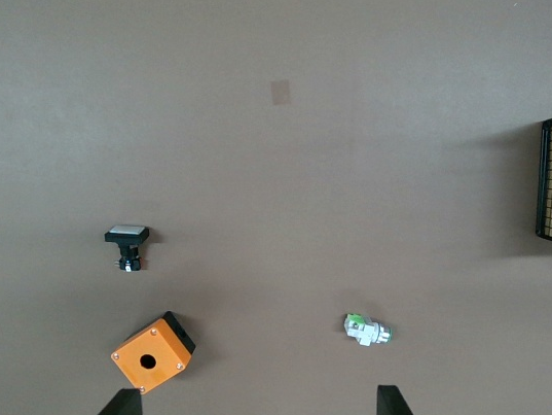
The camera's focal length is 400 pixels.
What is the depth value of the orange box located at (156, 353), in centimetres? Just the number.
52.7
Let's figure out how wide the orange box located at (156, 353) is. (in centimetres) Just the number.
9.5
